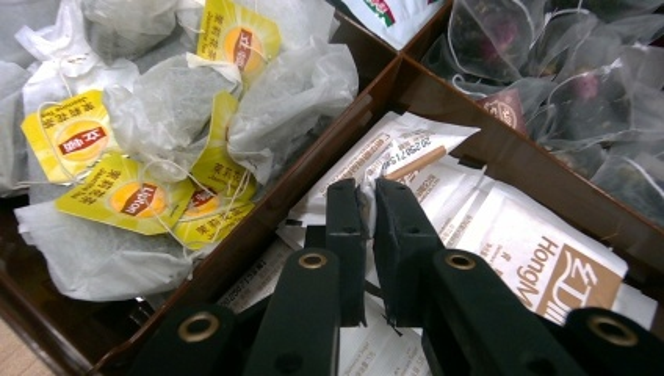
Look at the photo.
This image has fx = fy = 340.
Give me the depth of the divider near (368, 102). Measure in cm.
12.3 centimetres.

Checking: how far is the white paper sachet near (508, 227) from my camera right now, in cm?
11.9 centimetres.

